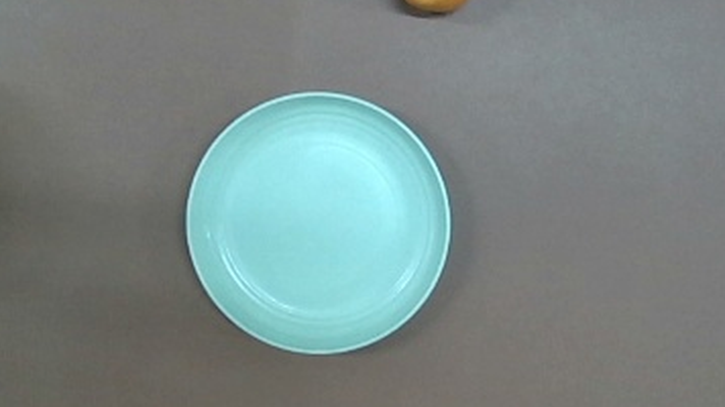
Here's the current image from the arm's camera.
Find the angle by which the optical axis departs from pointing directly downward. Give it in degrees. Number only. 6
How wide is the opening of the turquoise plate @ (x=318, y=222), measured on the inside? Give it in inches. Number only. 7.3
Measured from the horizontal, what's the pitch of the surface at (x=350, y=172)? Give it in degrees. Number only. 1
